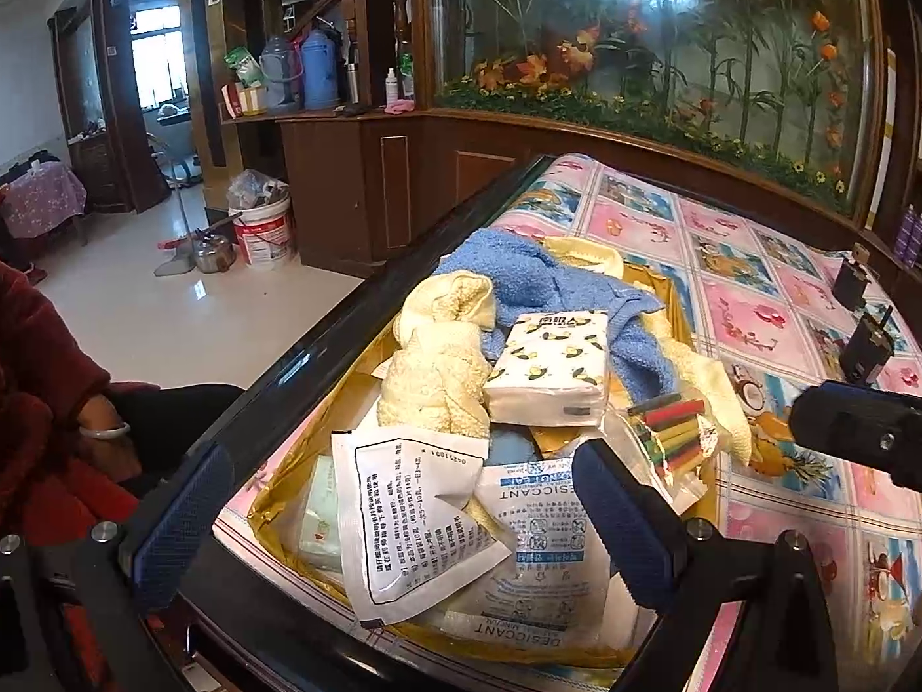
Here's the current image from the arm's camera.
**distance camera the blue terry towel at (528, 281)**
21.9 cm

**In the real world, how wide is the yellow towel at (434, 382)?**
4.1 cm

